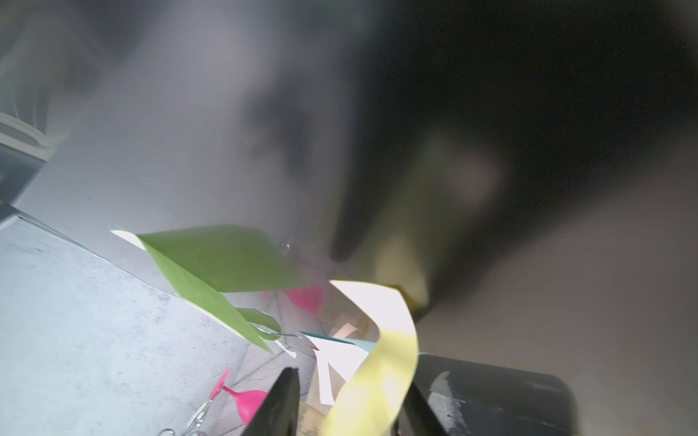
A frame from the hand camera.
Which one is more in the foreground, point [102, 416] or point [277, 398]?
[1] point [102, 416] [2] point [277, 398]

[2]

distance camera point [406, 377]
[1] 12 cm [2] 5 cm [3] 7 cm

[3]

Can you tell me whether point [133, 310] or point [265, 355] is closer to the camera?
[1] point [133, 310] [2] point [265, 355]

[1]

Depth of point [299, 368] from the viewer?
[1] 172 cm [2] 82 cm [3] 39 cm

[2]

